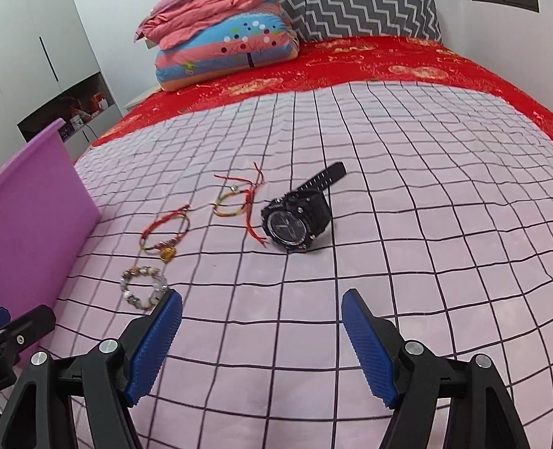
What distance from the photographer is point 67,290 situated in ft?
0.88

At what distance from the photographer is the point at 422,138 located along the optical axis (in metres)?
0.36

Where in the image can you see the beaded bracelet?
(144, 281)

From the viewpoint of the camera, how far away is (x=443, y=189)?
0.873ft

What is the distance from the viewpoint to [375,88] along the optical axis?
55.4 centimetres

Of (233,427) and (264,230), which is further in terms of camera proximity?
(264,230)

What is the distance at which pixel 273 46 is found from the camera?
0.89 meters

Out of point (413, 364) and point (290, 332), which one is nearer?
point (413, 364)

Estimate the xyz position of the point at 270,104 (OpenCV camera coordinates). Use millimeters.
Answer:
(-12, -289, 579)

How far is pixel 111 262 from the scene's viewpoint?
29.4 centimetres

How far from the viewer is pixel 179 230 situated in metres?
0.31

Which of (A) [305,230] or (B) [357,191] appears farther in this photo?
(B) [357,191]

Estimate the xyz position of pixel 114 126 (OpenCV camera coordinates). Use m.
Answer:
(-0.712, -0.445, 0.941)

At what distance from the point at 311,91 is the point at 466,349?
63.8 cm

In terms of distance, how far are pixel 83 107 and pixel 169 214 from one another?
2513mm

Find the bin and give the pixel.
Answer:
(19, 232)

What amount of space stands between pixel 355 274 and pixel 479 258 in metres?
0.13

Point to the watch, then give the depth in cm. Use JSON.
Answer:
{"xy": [297, 219], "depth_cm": 23.6}

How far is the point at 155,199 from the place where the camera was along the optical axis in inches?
14.88

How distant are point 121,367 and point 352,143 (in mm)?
396
